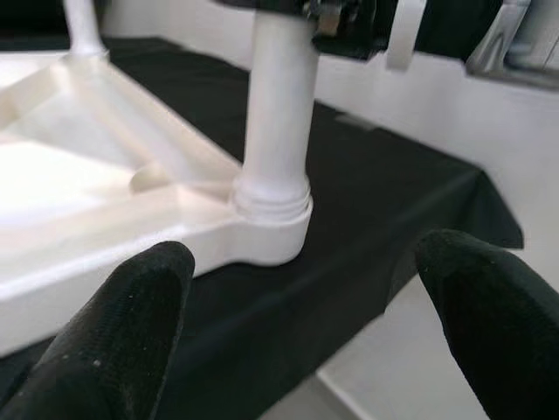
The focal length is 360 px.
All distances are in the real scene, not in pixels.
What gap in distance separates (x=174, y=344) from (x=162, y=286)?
15mm

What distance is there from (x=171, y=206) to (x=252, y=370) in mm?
115

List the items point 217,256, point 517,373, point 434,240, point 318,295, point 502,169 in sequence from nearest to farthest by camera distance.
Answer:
1. point 517,373
2. point 434,240
3. point 217,256
4. point 318,295
5. point 502,169

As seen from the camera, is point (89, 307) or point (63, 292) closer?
point (89, 307)

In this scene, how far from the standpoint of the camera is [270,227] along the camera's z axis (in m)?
0.208

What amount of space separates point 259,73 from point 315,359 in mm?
209

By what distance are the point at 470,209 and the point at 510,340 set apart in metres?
0.405

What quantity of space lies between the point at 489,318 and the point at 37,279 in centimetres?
16.8

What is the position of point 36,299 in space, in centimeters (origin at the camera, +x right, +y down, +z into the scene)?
(-10.4, 3.8, 14.8)

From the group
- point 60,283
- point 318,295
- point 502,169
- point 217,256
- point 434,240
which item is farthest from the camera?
point 502,169

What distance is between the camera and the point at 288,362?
0.807 feet

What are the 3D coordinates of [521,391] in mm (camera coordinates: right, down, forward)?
(43, 33, 64)

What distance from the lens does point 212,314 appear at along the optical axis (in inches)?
7.77

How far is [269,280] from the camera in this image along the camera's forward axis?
0.741 feet

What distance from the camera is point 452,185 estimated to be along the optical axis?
387 millimetres

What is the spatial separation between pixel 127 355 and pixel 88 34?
569mm

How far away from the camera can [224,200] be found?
0.232 m

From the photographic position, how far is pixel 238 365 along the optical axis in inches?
8.16

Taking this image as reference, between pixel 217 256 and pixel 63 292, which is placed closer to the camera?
pixel 63 292

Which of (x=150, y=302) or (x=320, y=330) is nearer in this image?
(x=150, y=302)

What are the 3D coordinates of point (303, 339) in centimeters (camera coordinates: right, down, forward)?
(1.5, 9.2, 25.0)

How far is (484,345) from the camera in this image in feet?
0.239

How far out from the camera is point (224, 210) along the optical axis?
0.729 ft
